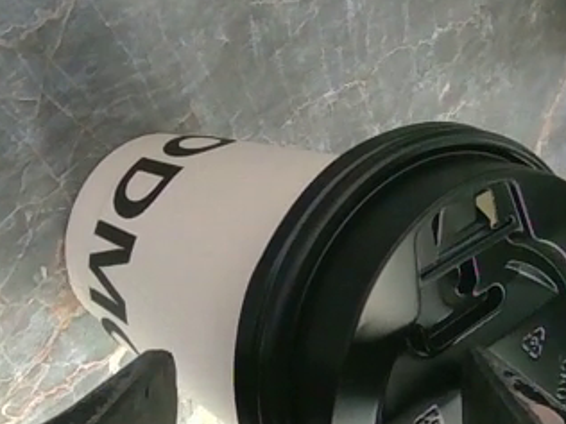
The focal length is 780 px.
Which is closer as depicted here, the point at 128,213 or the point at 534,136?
the point at 128,213

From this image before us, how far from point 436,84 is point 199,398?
207 mm

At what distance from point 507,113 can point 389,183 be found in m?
0.267

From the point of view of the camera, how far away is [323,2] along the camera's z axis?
269 mm

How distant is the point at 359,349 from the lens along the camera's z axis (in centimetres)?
13.4

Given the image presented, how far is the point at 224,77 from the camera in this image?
0.244 m

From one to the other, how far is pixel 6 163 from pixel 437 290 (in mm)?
115

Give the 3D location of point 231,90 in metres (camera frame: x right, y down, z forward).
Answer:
(-0.016, -0.038, 0.247)

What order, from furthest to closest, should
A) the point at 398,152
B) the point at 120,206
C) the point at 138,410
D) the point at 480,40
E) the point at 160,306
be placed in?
the point at 480,40, the point at 120,206, the point at 160,306, the point at 398,152, the point at 138,410

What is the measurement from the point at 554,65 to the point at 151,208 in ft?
0.981

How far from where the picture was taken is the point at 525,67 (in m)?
0.392

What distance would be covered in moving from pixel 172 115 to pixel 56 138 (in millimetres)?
38

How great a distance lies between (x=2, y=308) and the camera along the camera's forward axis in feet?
0.678

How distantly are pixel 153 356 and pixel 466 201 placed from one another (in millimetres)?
64

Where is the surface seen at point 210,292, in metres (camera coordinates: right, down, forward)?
(-0.015, 0.017, 0.160)

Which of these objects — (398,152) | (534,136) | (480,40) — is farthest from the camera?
(534,136)

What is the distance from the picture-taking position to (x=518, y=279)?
153mm

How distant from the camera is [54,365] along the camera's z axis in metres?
0.224

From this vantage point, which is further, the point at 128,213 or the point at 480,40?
the point at 480,40

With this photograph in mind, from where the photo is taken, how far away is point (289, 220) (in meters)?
0.145

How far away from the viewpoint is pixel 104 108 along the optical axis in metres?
0.215

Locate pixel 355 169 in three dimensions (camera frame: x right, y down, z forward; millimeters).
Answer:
(14, -8, 145)

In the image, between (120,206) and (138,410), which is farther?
(120,206)
